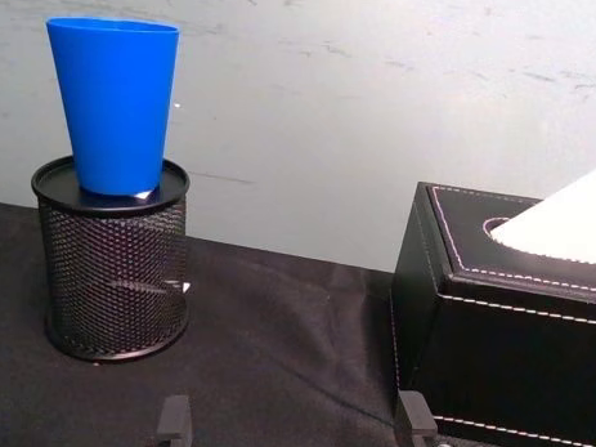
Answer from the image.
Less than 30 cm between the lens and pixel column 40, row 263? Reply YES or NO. NO
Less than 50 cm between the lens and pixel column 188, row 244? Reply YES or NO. YES
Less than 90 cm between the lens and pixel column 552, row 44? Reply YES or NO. YES
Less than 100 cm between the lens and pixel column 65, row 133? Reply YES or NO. YES
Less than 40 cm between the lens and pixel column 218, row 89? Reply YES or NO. NO
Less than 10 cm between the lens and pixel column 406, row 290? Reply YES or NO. NO
